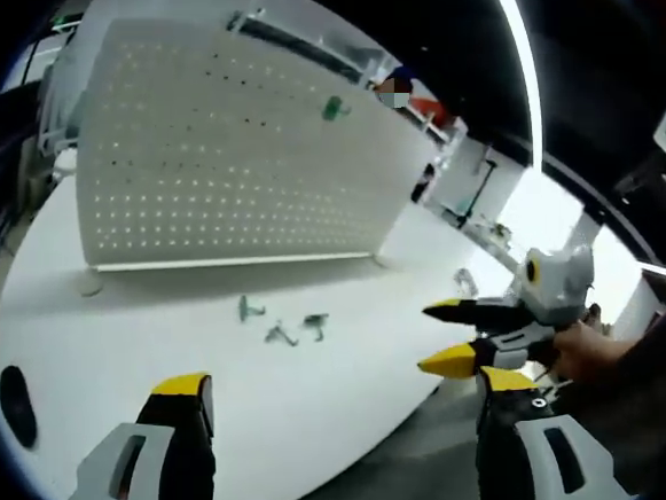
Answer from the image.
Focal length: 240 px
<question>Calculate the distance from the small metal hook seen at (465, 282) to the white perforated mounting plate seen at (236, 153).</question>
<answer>87.2 cm</answer>
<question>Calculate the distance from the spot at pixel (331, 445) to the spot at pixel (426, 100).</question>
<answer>478.4 cm</answer>
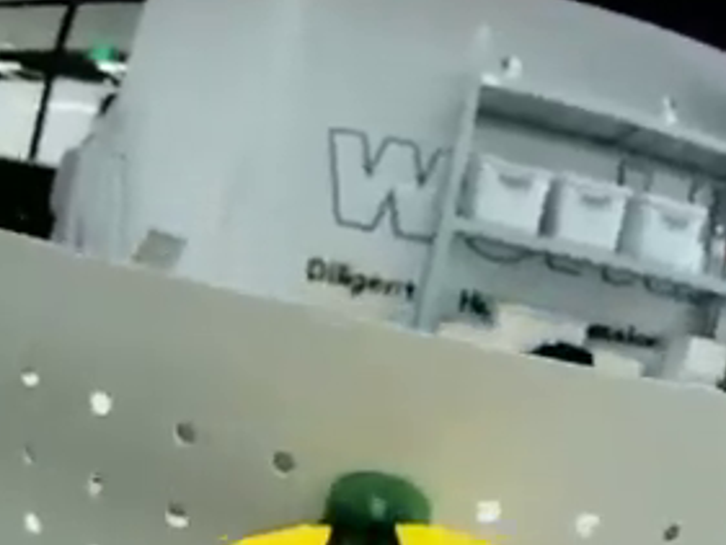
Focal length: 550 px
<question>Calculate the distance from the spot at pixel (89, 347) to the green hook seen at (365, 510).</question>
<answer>8.2 cm</answer>
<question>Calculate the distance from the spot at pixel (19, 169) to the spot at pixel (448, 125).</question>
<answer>245.1 cm</answer>
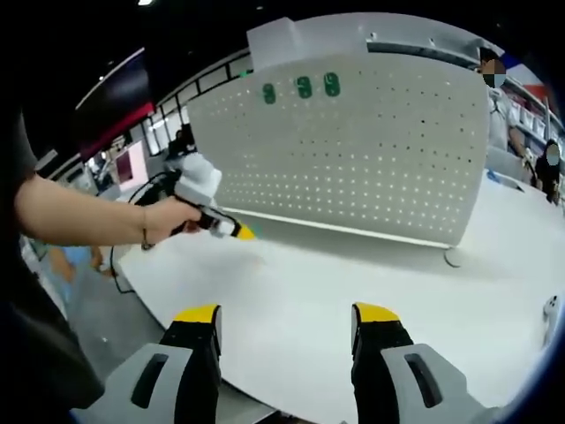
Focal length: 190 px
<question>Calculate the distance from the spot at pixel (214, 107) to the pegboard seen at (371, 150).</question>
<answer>38.0 cm</answer>
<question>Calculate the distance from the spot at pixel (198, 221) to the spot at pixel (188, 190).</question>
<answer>5.7 cm</answer>
